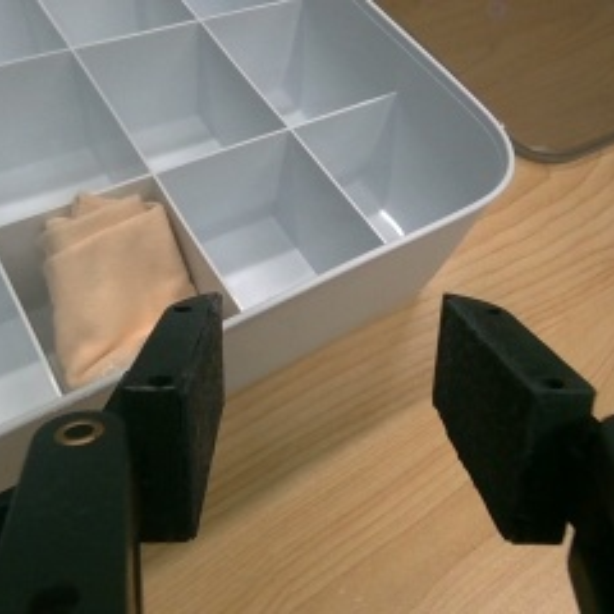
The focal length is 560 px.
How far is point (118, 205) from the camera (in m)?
0.191
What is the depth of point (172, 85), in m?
0.279
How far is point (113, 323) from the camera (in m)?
0.192
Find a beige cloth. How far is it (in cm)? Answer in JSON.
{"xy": [113, 264], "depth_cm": 18.9}
